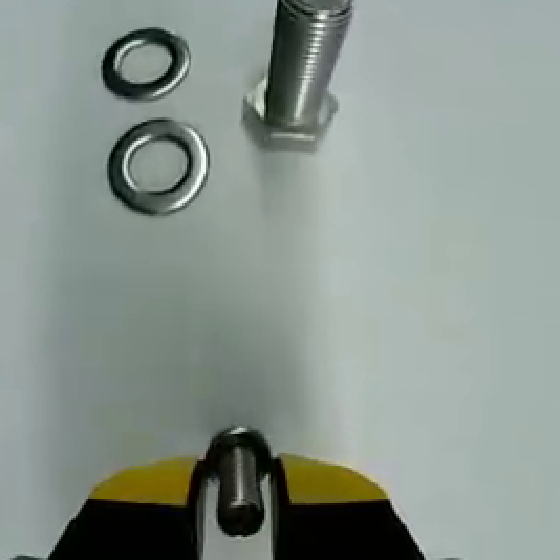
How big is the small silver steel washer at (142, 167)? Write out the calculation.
True size ≈ 3.6 cm
Opposite edges: (108, 167), (206, 167)
Size in the image = 206 − 108 = 98 px
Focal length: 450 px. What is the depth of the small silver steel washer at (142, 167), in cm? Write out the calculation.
Depth = focal length × true size ÷ size in the image = 450 × 3.6 ÷ 98 = 16.5 cm
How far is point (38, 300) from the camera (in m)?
0.150
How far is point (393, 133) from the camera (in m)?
0.160
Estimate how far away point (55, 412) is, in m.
0.143
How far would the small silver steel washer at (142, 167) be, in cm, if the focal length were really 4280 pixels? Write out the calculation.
Depth = focal length × true size ÷ size in the image = 4280 × 3.6 ÷ 98 = 157.2 cm
